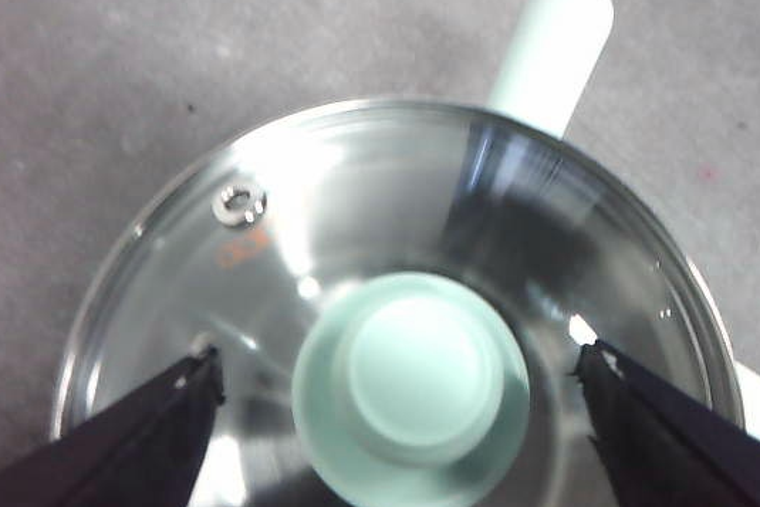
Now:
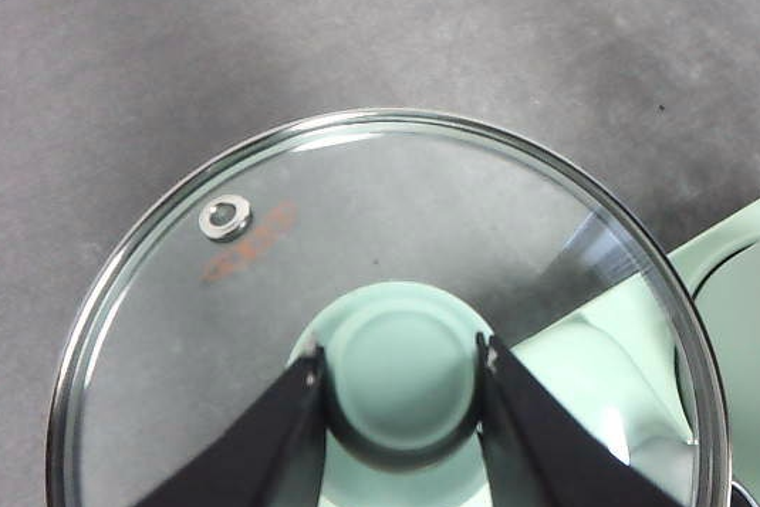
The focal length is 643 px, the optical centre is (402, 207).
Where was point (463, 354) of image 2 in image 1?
moved
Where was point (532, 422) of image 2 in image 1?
on the gripper
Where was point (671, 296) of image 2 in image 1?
moved
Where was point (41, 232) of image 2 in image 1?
out of view
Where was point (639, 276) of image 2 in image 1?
moved
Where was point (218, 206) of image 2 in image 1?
moved
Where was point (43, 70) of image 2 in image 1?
out of view
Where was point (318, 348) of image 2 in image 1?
on the gripper
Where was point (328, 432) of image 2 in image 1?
on the gripper
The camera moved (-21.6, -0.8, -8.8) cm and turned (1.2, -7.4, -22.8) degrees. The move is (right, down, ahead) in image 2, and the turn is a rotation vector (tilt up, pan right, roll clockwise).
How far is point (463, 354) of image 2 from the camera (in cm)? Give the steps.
Same point in image 1: it moved, so can't triangulate
Depth ≈ 11.3 cm
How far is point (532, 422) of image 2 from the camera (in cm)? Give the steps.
Same point in image 1: it moves with the camera, so can't triangulate
Depth ≈ 8.9 cm
